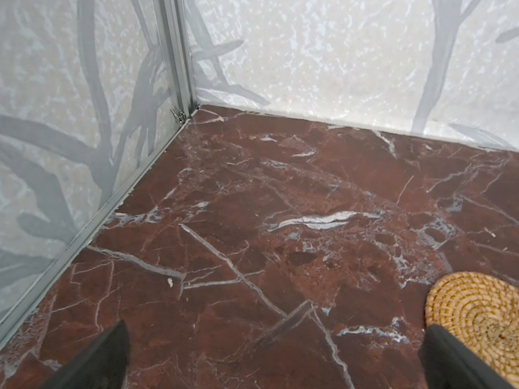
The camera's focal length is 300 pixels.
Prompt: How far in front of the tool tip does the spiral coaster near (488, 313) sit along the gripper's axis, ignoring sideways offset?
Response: 11.1 centimetres

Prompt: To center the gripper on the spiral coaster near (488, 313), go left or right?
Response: Right

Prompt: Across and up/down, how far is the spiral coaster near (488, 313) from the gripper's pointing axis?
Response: Right by 17.9 centimetres, then down by 12.5 centimetres

